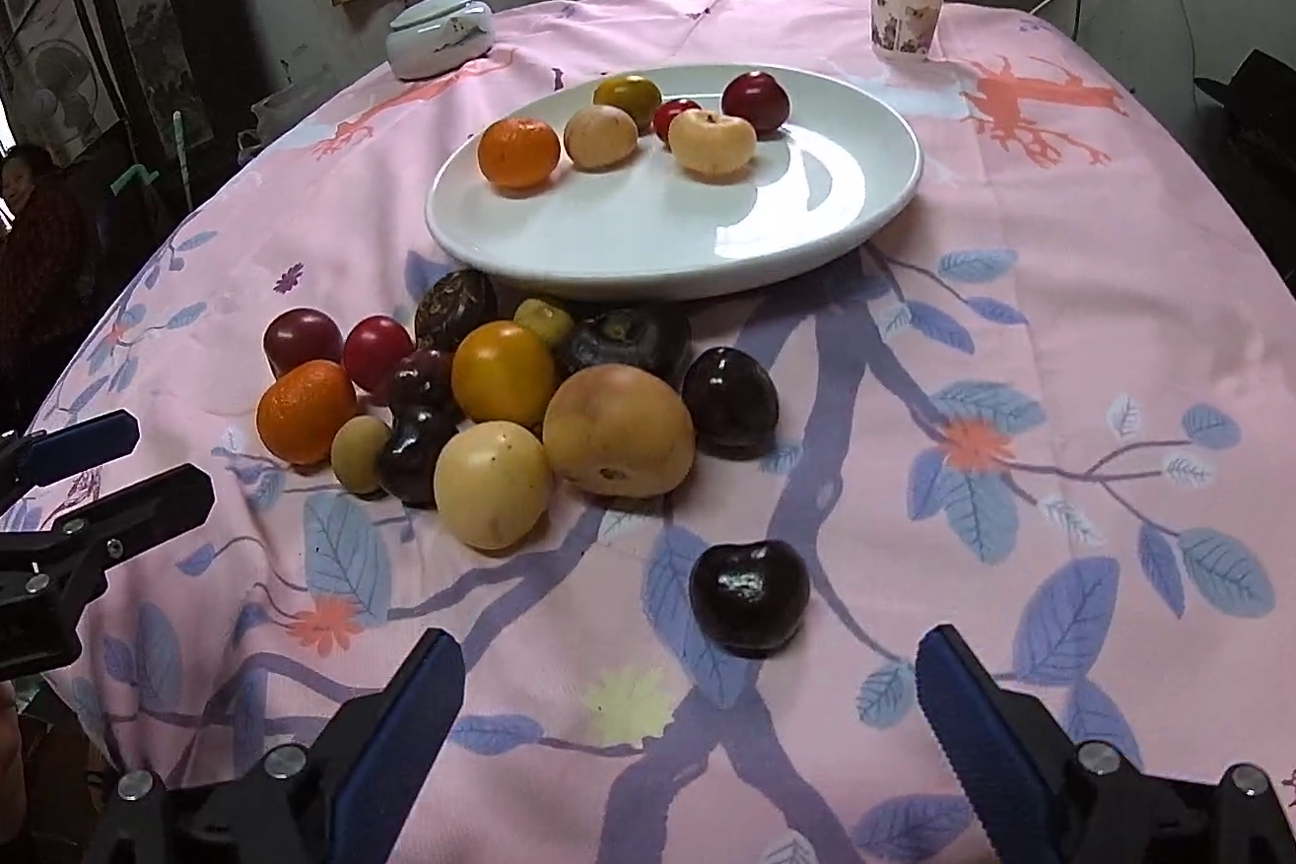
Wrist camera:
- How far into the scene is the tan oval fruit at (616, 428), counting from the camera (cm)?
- about 16.4cm
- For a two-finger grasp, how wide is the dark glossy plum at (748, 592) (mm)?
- about 31mm
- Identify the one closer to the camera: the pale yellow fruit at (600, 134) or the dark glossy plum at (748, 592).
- the dark glossy plum
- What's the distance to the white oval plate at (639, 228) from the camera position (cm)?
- about 27.6cm
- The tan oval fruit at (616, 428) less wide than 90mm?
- yes
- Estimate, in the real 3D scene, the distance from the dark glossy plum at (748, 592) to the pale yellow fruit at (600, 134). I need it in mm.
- about 268mm
